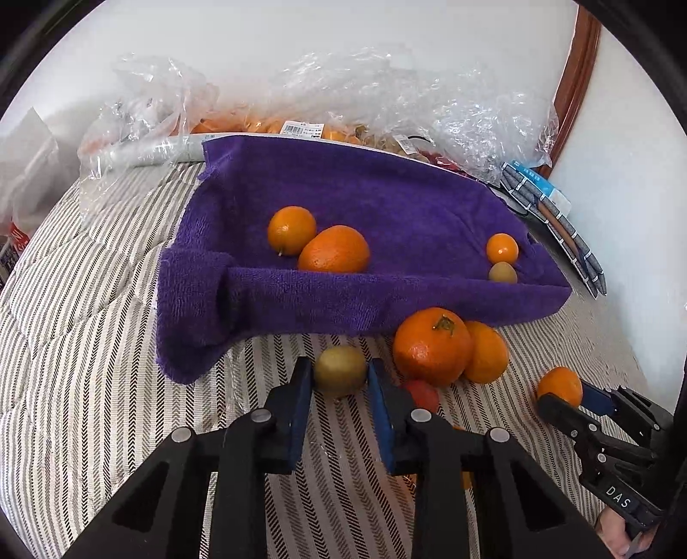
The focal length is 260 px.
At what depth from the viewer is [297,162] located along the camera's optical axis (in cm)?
24.1

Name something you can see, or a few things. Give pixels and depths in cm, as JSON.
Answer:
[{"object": "purple towel-lined tray", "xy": [387, 297], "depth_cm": 13.1}, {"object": "green kiwi-like fruit", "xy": [340, 371], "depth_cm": 11.2}, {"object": "red fruit", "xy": [423, 394], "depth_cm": 11.2}]

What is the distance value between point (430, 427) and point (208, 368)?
0.10 m

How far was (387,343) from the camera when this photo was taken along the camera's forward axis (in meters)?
0.15

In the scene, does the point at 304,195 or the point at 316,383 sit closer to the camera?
the point at 316,383

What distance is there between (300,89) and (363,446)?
0.43 metres

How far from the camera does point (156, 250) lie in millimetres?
153

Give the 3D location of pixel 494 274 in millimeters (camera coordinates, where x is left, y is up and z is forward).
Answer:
(-129, 20, 193)

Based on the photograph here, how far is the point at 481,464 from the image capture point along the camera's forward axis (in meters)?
0.06

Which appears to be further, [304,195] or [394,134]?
[394,134]

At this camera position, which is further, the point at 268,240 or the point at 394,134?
the point at 394,134

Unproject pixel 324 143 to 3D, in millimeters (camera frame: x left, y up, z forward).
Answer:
(16, 168, 250)

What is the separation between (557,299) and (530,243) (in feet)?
0.31

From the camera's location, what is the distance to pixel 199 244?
114 millimetres

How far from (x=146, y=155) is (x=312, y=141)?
0.18 meters

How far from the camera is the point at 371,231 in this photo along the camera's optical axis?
21.1 centimetres

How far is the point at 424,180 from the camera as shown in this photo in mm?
294

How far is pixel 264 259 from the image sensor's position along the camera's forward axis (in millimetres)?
162
